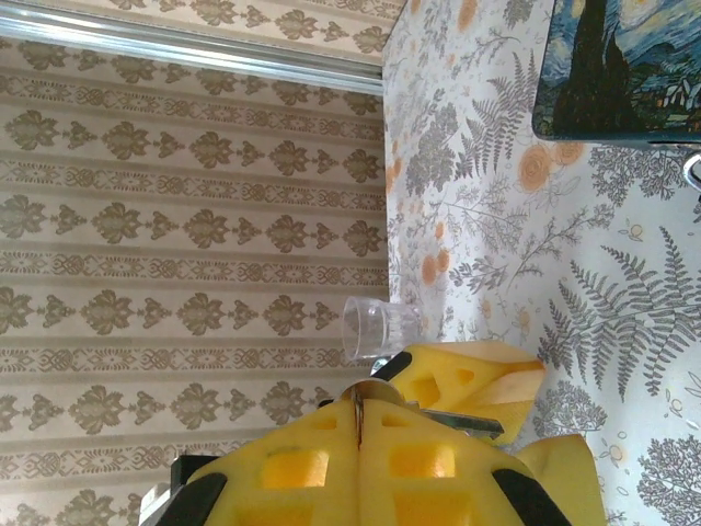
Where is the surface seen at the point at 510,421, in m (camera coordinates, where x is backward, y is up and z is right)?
(-0.149, -0.056, 0.055)

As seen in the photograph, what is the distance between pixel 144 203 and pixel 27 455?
39.4cm

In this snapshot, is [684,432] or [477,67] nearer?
[684,432]

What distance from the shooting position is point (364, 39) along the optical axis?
762mm

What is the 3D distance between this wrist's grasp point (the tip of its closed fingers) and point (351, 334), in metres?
0.50

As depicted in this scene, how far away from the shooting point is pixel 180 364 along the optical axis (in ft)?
2.17

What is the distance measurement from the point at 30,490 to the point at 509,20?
2.696 ft

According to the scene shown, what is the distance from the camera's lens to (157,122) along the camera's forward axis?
0.72 meters

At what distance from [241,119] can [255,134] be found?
1.41 inches

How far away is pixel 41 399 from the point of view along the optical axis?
0.60 meters

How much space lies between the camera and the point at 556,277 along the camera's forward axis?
333 millimetres

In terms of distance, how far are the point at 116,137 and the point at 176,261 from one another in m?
0.23

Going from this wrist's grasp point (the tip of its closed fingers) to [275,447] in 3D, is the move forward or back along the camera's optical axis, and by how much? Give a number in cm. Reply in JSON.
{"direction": "back", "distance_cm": 2.1}

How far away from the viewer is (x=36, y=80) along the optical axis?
685 millimetres

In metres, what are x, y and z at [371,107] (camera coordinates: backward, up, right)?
(-0.845, 0.306, 0.036)

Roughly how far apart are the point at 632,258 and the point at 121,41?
81.4 cm

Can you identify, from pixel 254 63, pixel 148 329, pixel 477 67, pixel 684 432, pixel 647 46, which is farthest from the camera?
pixel 254 63

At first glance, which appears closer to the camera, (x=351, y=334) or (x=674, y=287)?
(x=674, y=287)

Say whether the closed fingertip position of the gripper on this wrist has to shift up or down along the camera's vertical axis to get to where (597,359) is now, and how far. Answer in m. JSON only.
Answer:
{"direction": "down", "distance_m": 0.031}

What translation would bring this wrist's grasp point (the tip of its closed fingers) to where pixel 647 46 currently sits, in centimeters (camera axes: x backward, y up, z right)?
(-9.0, 12.9, 12.6)

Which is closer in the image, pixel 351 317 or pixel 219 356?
pixel 351 317

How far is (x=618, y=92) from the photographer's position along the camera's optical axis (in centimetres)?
19.7

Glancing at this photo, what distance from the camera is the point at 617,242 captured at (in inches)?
11.04

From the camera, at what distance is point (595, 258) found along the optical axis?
29.8 cm

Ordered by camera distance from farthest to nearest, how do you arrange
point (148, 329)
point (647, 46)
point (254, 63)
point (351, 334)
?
point (254, 63) → point (148, 329) → point (351, 334) → point (647, 46)

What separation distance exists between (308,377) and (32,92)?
640 millimetres

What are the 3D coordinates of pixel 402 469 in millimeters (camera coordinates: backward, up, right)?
(-71, -35, 8)
